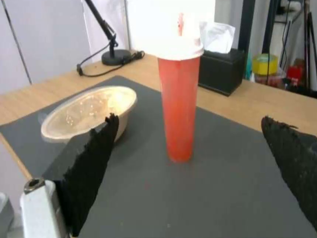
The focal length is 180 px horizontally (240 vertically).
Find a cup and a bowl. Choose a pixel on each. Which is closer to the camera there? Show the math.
Cup: pixel (179, 100), depth: about 32.2 cm
Bowl: pixel (89, 109), depth: about 45.1 cm
Depths: 32.2 < 45.1
Closer to the camera: cup
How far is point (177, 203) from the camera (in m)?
0.315
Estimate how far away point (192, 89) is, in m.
0.320
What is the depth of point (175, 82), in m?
0.306
